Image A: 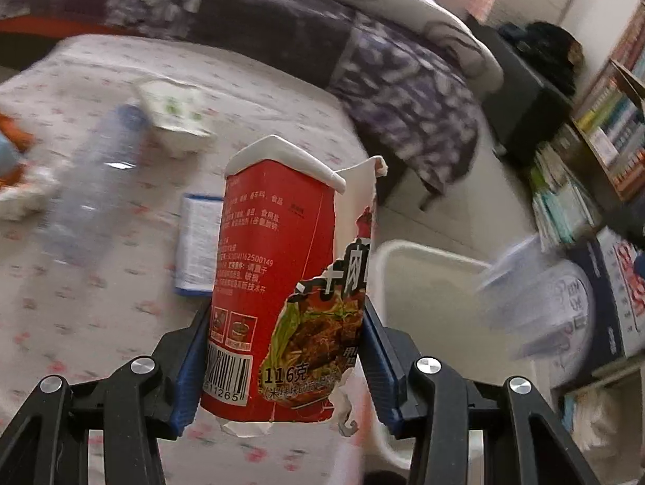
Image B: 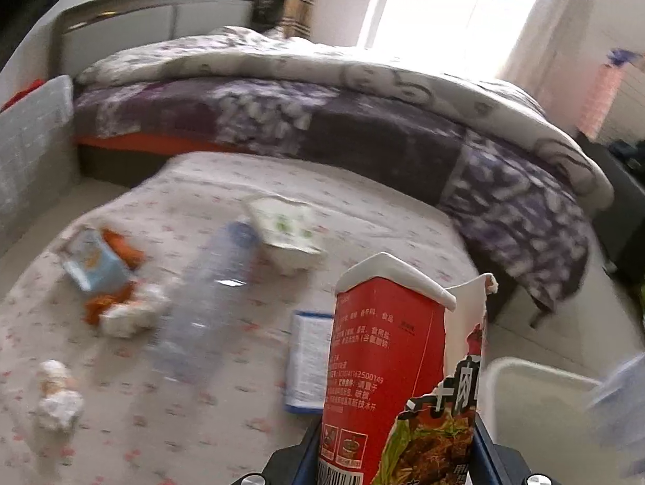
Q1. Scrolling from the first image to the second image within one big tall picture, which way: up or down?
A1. up

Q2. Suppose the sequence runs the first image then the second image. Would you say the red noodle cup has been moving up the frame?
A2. no

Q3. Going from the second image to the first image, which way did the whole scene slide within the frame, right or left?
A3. left

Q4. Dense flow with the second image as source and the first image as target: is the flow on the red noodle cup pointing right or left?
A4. left

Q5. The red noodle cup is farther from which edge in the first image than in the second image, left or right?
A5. right

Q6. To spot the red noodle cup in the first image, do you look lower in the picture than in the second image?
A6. no

